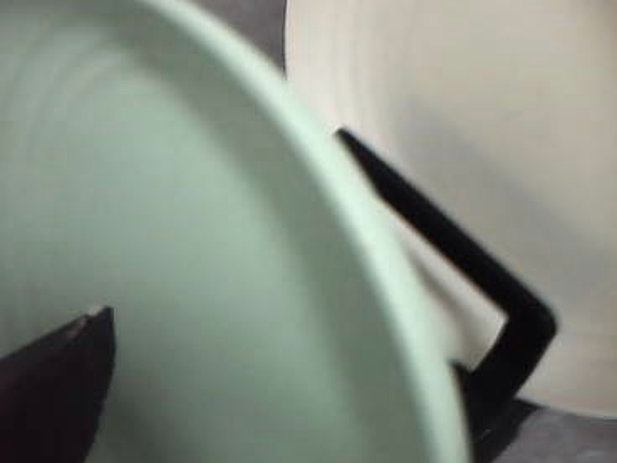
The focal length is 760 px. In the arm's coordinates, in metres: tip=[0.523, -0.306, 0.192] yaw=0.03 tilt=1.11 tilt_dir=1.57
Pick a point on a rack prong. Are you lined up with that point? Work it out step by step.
Rack prong: at (487, 291)
Where the gripper would land if lowered straight down: (364, 431)
Offset right in the image ≈ 0.046 m
Offset up in the image ≈ 0.083 m
Image right, in the arm's axes = (cos(yaw), sin(yaw)) = (cos(0.03), sin(0.03)) = (1.000, 0.030)
Image up, in the arm's axes = (-sin(yaw), cos(yaw)) = (-0.030, 1.000)
Move = offset right × image right + offset up × image up = 0.046 × (1.000, 0.030) + 0.083 × (-0.030, 1.000) = (0.044, 0.084) m
Target = tip + move = (0.523, -0.306) + (0.044, 0.084) = (0.567, -0.222) m
Length of the move = √(0.044² + 0.084²) = 0.095 m
Lined up (within 0.02 m)? 0.095 ≥ 0.02, so no
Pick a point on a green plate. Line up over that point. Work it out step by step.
Green plate: at (161, 275)
Where the gripper would land if lowered straight down: (364, 431)
Offset right in the image ≈ -0.055 m
Offset up in the image ≈ 0.051 m
Image right, in the arm's axes = (cos(yaw), sin(yaw)) = (cos(0.03), sin(0.03)) = (1.000, 0.030)
Image up, in the arm's axes = (-sin(yaw), cos(yaw)) = (-0.030, 1.000)
Move = offset right × image right + offset up × image up = -0.055 × (1.000, 0.030) + 0.051 × (-0.030, 1.000) = (-0.057, 0.049) m
Target = tip + move = (0.523, -0.306) + (-0.057, 0.049) = (0.466, -0.257) m
Length of the move = √((-0.057)² + 0.049²) = 0.075 m
Lined up to begin with (within 0.02 m)? 0.075 ≥ 0.02, so no
